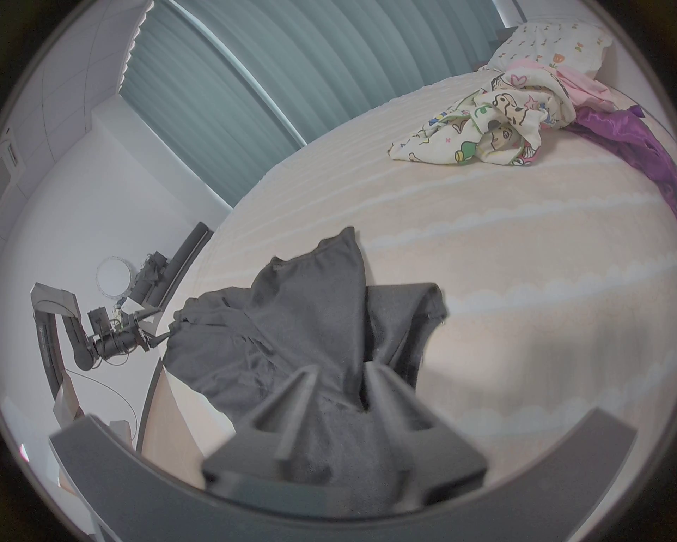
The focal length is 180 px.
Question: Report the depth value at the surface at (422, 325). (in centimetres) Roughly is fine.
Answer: around 12 centimetres

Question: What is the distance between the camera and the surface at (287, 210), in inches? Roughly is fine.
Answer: around 16 inches

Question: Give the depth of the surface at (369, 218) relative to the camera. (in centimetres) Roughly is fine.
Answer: around 22 centimetres

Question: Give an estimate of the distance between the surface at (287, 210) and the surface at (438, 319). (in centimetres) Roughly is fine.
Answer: around 40 centimetres

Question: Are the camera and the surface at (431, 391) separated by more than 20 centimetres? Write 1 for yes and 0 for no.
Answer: 0

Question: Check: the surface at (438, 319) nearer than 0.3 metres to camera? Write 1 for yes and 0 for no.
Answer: 1

